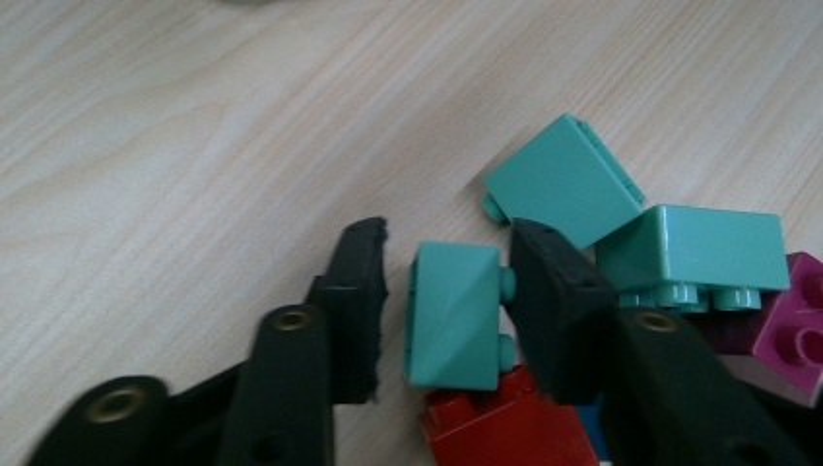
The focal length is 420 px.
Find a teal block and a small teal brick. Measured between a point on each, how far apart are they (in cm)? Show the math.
Teal block: pixel (561, 185), depth ≈ 11.0 cm
Small teal brick: pixel (693, 259), depth ≈ 10.0 cm
Offset across the image ≈ 3.4 cm
Depth offset = 11.0 - 10.0 = 1.0 cm
Distance = √(offset across the image² + depth offset²) = √(3.4² + 1.0²) = 3.5 cm
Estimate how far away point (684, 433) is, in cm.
4.8
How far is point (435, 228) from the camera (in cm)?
13.1
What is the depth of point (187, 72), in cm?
13.9
